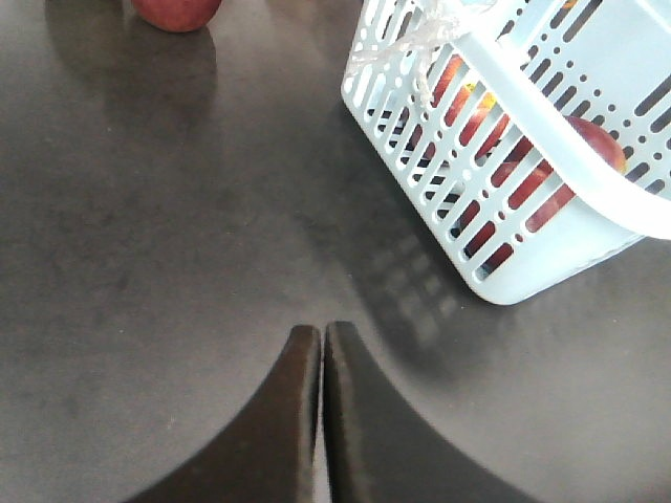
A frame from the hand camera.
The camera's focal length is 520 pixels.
Give me the depth of the spot at pixel (531, 439). [metres] A rough figure will do. Answer: 0.32 meters
closer to camera: the spot at pixel (219, 310) or the spot at pixel (526, 38)? Answer: the spot at pixel (219, 310)
Is the spot at pixel (496, 261) less than 0.6 meters out from the lens? Answer: yes
What's the distance from my viewpoint to the spot at pixel (512, 194)? [metres] A rough figure will do. Answer: 0.30 meters
At what distance from the camera does the spot at pixel (186, 186) appear? [metres] A rough figure will do. Answer: 0.35 meters
How far from the spot at pixel (512, 194) is the spot at pixel (526, 38)? [metres] A rough figure will do. Answer: 0.21 meters
